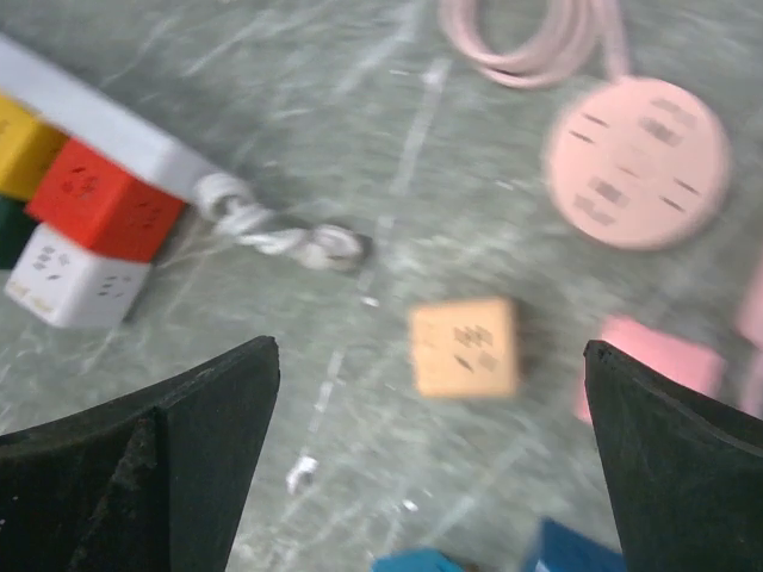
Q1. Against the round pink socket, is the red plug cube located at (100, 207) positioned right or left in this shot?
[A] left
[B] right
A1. [A] left

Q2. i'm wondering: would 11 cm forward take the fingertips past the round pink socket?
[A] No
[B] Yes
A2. [A] No

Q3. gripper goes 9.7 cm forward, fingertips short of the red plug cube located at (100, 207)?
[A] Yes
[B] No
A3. [A] Yes

